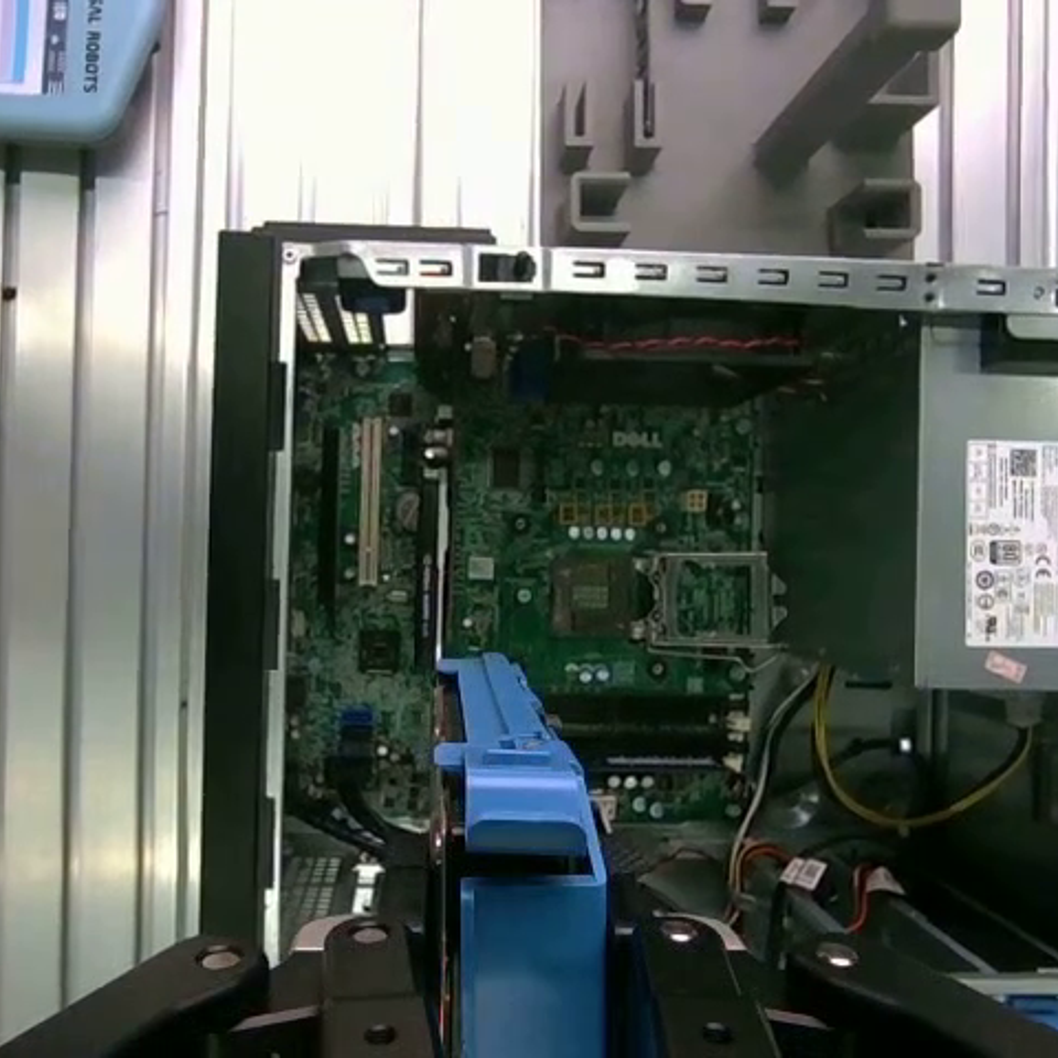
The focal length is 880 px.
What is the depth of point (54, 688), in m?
0.468
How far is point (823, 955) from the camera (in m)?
0.109
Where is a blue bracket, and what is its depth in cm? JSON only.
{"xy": [532, 920], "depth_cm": 12.5}
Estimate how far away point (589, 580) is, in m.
0.460
